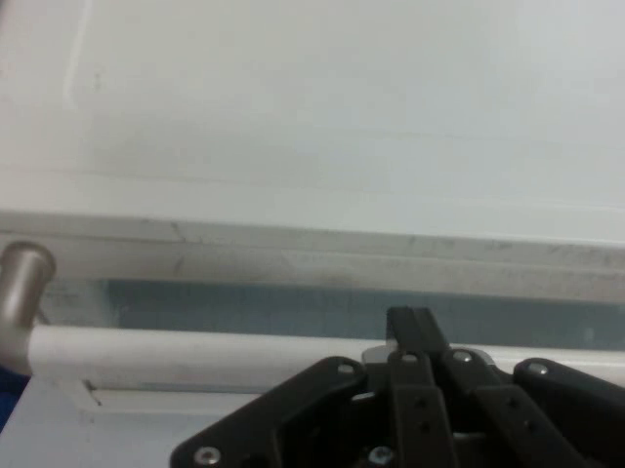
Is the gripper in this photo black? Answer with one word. Yes
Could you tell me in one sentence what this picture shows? A black robotic gripper with visible screws is positioned at a white horizontal bar on the front of a white, appliance-like surface.
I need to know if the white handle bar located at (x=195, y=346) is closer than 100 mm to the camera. No.
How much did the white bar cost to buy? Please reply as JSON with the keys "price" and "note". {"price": null, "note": "The photo can't show what the bar cost."}
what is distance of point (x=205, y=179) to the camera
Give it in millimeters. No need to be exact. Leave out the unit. 244
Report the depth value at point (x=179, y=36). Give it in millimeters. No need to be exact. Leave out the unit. 282
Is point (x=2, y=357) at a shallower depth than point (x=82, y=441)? Yes.
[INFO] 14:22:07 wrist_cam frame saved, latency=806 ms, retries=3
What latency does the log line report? 806 ms
